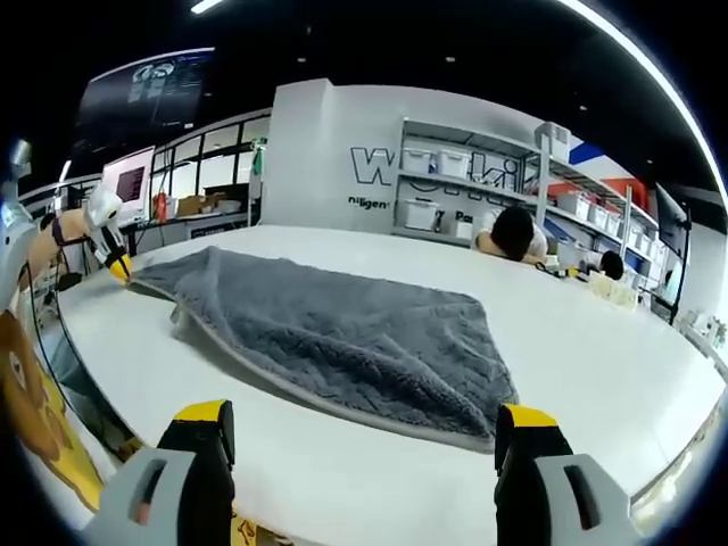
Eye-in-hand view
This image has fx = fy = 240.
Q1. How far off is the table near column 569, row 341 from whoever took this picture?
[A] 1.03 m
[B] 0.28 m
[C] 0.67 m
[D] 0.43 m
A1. B

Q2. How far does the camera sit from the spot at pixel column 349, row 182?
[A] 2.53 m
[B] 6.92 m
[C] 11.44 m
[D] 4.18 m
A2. A

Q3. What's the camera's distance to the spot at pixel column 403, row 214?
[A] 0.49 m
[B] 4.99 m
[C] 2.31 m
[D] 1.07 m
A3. C

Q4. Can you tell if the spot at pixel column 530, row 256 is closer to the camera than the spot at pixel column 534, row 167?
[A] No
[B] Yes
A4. B

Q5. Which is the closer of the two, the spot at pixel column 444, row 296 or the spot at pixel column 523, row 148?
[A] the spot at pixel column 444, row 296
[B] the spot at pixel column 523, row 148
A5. A

